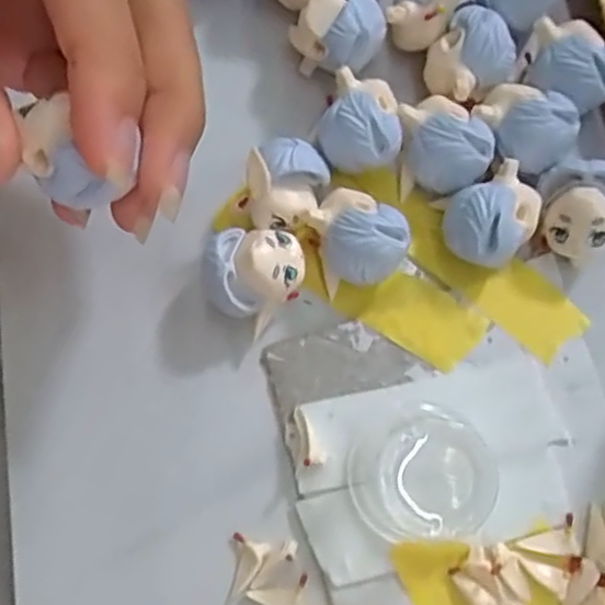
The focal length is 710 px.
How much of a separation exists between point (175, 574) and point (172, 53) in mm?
134

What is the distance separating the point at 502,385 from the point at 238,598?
0.302 ft

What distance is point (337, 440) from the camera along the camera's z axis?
0.636 feet

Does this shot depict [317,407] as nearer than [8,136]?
No

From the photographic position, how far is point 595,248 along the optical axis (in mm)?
193

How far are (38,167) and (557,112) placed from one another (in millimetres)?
135

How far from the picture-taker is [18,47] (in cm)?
17.9

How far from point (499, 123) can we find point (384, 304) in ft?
0.198

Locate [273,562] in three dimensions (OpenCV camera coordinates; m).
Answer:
(-0.008, 0.069, 0.190)

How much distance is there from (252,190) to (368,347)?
0.055 m

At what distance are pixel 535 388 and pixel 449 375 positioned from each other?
0.079ft

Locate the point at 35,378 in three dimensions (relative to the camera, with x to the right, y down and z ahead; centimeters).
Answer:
(-7.6, 2.2, 20.4)

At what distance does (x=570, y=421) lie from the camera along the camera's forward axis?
7.69 inches

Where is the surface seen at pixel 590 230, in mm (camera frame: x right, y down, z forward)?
(77, -19, 189)

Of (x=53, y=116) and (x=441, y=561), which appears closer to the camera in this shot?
(x=53, y=116)

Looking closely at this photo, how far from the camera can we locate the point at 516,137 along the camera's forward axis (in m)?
0.198

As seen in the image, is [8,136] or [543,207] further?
[543,207]

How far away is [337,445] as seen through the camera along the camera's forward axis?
193mm

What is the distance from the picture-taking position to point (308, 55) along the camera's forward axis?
21.3 cm

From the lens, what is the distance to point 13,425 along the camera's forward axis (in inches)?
7.95

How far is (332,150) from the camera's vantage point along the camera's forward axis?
203 millimetres
